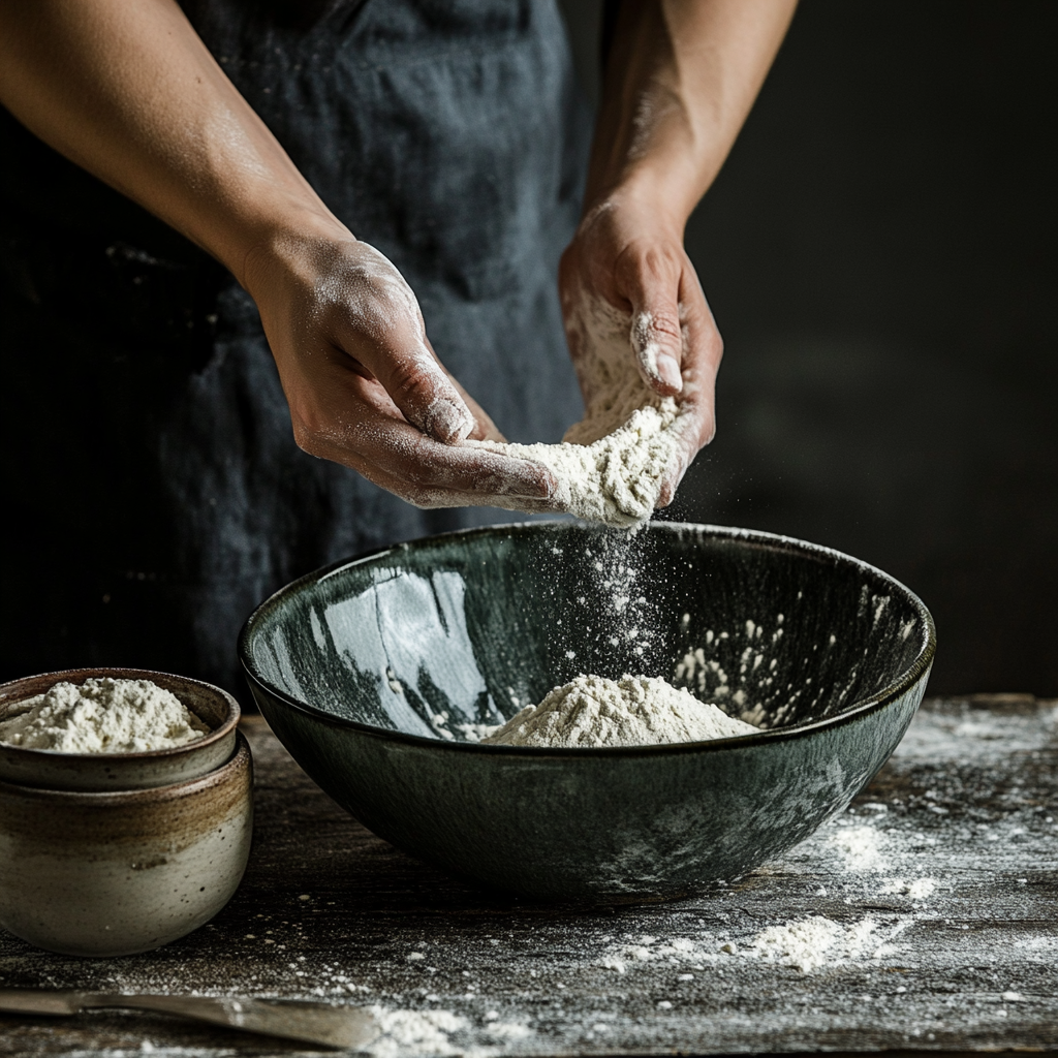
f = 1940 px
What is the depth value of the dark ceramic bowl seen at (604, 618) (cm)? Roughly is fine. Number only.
96

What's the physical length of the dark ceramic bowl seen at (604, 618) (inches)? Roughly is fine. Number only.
12

